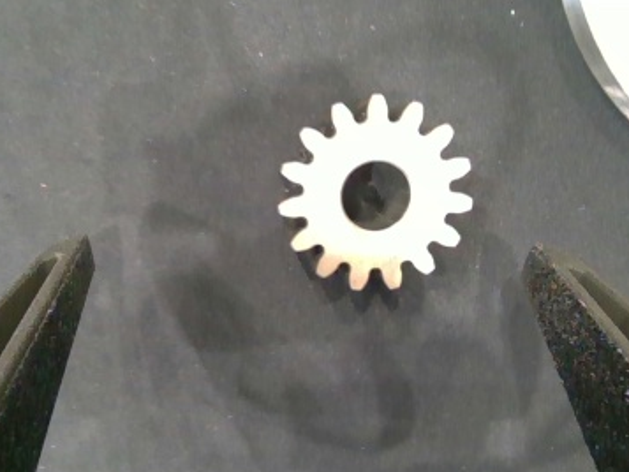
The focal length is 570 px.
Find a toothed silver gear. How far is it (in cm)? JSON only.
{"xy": [379, 140], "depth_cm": 12.6}
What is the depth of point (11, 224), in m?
0.146
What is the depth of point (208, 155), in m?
0.144
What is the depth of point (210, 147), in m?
0.143
